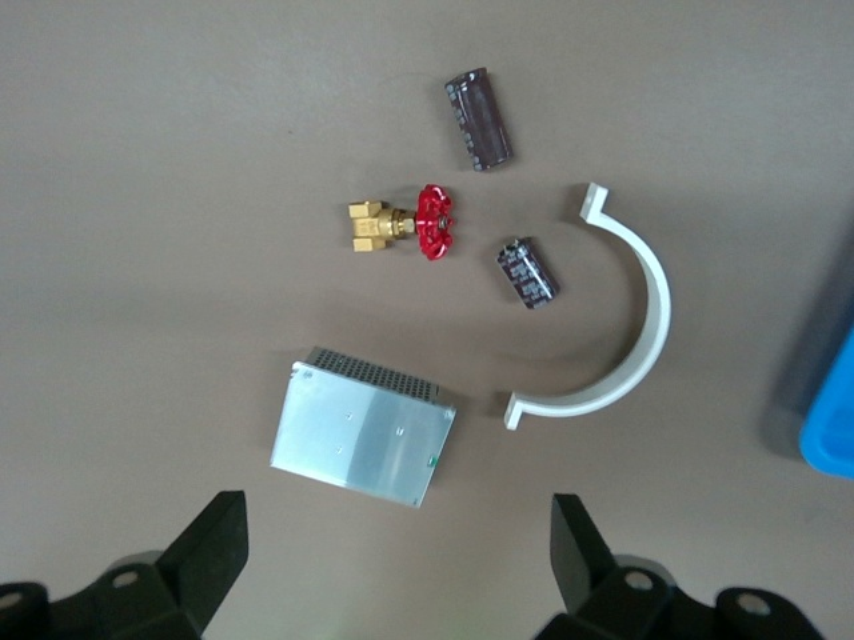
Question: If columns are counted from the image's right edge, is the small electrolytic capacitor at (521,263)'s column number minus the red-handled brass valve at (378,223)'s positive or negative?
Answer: negative

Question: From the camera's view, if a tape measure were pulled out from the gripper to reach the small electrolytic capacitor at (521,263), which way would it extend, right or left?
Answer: right

